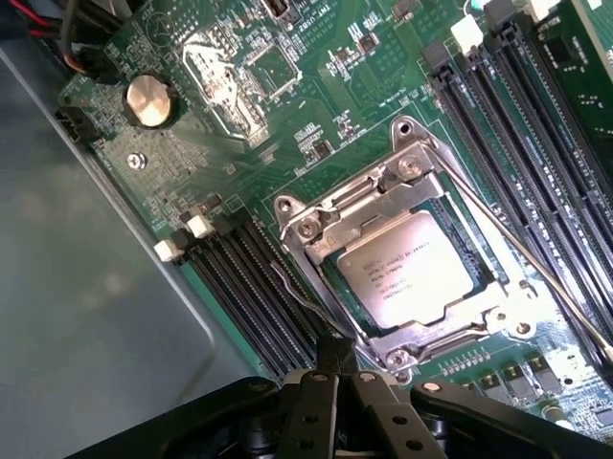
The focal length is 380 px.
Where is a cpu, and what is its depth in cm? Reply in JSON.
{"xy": [406, 271], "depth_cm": 14.8}
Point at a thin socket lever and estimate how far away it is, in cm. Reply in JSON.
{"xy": [515, 243], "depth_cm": 14.2}
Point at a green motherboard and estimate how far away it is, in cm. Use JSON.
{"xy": [288, 124], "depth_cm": 14.9}
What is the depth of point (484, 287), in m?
0.146
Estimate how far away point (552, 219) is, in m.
0.134
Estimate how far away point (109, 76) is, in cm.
15.2
